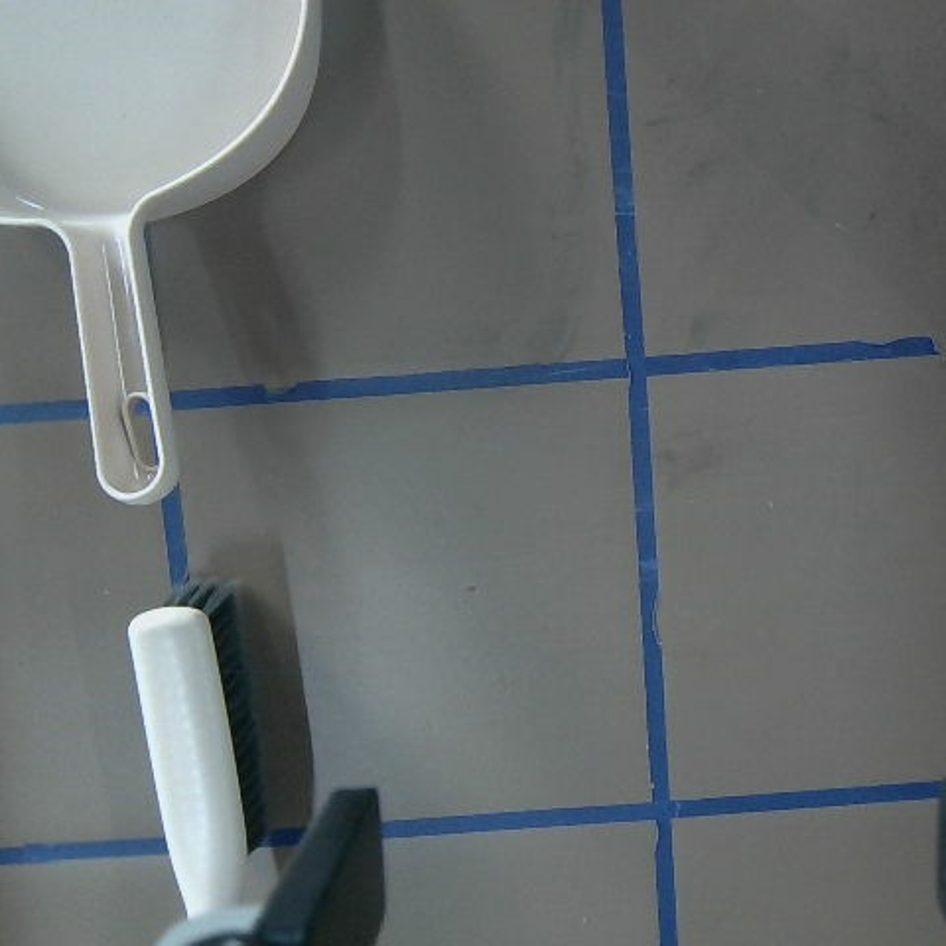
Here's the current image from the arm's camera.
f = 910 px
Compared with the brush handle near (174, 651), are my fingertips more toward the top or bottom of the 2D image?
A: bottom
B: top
A

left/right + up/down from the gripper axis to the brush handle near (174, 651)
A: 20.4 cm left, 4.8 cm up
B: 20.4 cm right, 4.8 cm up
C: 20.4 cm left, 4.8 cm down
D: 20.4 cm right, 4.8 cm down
C

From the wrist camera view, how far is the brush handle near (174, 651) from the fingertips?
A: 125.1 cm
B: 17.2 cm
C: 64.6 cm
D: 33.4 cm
D

